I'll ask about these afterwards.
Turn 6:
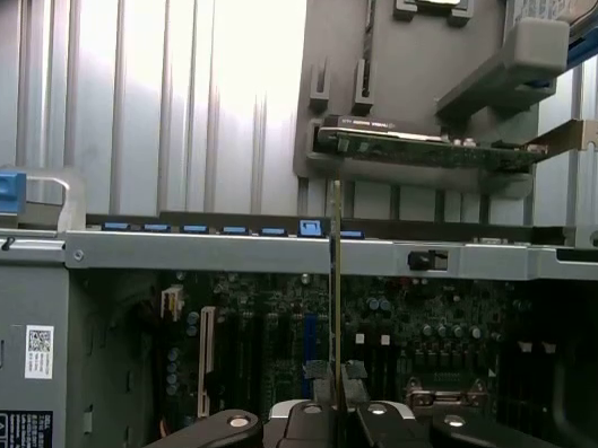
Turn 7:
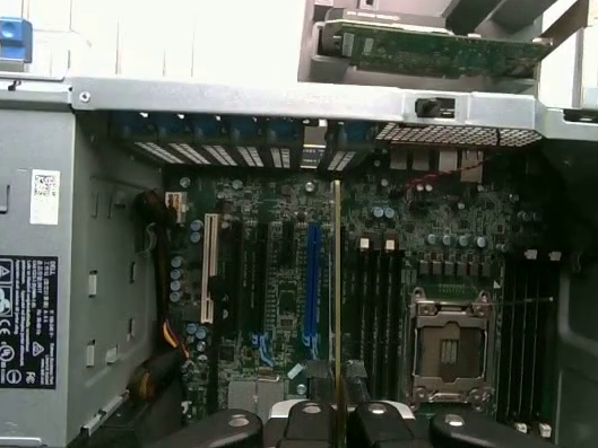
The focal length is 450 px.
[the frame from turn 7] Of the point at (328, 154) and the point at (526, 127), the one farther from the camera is the point at (328, 154).
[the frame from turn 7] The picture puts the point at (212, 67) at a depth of 38.3 centimeters.
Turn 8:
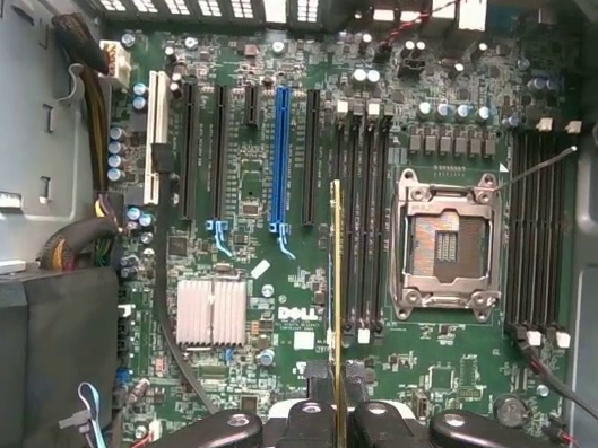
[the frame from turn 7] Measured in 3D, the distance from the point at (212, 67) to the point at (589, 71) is 33.5 centimeters.
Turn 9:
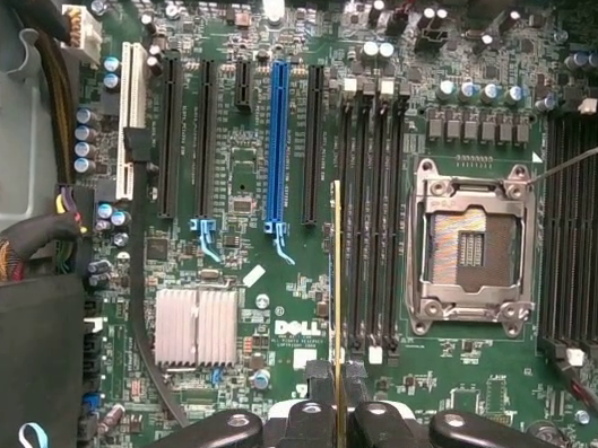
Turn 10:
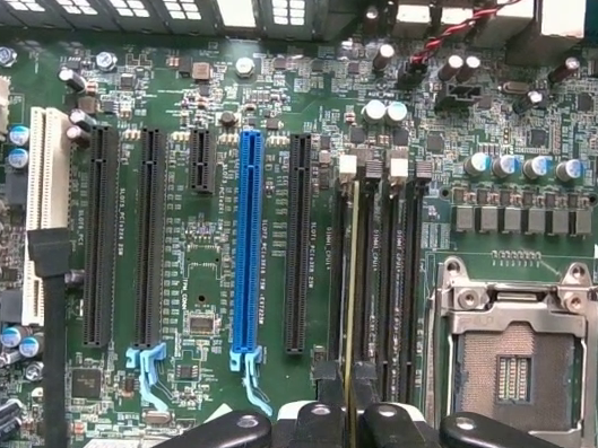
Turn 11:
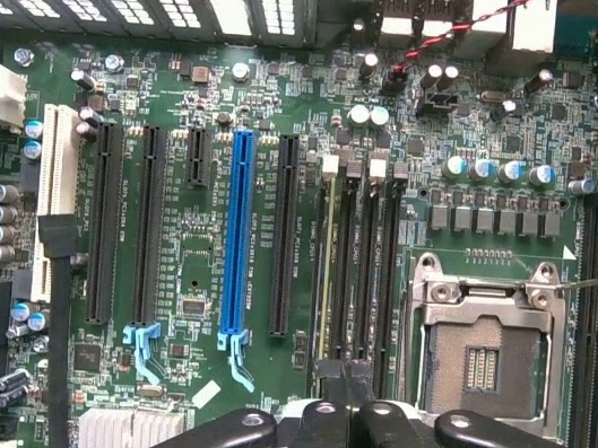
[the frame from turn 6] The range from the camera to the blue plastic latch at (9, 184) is 21.9 centimeters.
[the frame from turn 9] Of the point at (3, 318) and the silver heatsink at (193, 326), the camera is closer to the point at (3, 318).
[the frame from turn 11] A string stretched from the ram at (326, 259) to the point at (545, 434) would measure 13.3 centimeters.
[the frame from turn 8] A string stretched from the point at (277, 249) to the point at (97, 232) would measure 11.4 centimeters.
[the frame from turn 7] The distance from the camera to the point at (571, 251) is 35.6 centimeters.
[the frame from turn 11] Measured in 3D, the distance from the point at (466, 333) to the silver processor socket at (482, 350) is 1.2 centimeters.
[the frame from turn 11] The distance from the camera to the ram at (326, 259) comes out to 20.4 centimeters.
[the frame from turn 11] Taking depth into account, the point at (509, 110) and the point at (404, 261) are 8.3 centimeters apart.
